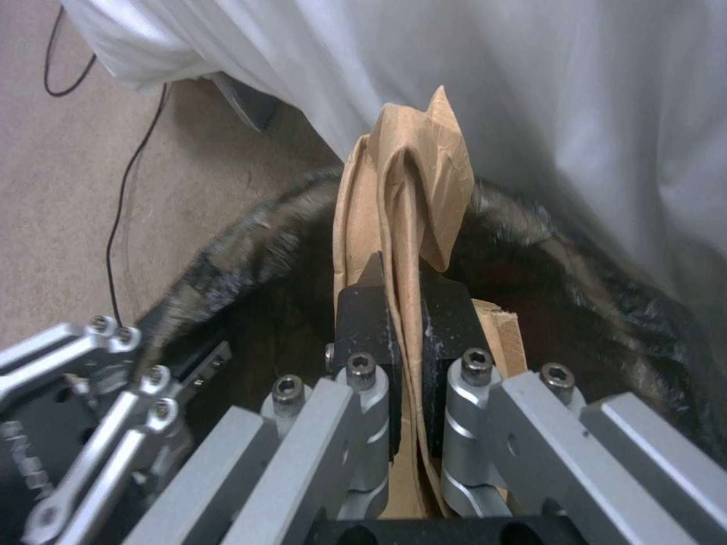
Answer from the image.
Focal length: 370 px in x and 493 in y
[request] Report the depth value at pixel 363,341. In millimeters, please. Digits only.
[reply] 99
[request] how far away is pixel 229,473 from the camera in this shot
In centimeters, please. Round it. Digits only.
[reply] 7
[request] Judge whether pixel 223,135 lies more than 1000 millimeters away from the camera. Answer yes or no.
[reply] no
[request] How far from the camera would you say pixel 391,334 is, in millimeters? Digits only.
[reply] 101
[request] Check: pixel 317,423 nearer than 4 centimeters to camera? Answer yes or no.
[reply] no
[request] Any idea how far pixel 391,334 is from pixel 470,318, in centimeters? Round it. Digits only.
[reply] 2
